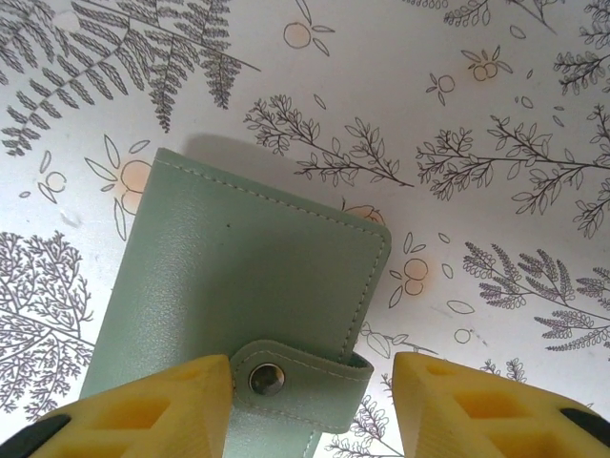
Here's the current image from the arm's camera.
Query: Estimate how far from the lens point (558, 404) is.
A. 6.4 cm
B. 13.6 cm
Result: A
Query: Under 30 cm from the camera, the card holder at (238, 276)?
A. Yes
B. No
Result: A
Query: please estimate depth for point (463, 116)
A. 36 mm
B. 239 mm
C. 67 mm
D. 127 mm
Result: D
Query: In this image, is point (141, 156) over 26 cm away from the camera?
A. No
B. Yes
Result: A
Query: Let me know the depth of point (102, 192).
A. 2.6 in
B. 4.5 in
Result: B
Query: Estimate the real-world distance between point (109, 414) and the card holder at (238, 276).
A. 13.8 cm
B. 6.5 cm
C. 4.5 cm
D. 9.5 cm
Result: C
